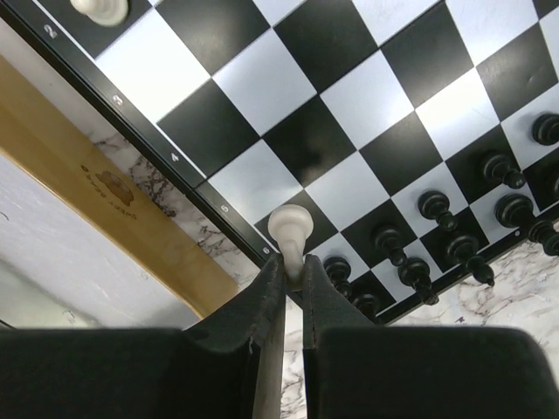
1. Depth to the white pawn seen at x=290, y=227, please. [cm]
14.7 cm
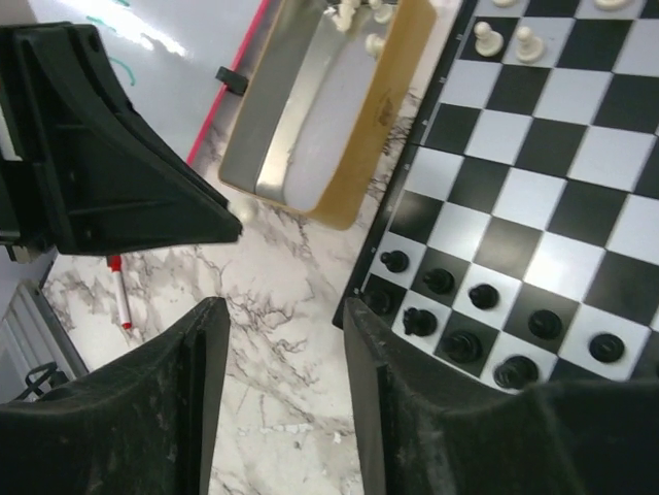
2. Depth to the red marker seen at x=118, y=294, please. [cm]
50.2 cm
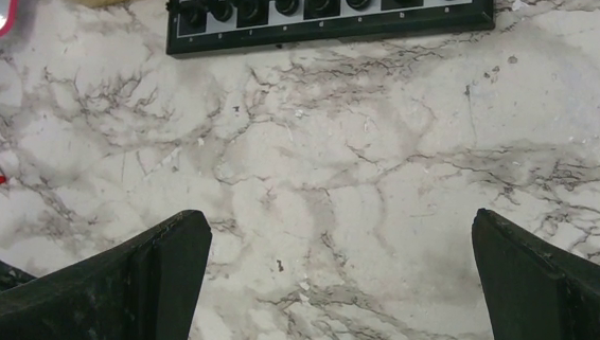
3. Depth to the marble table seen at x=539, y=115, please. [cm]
28.2 cm
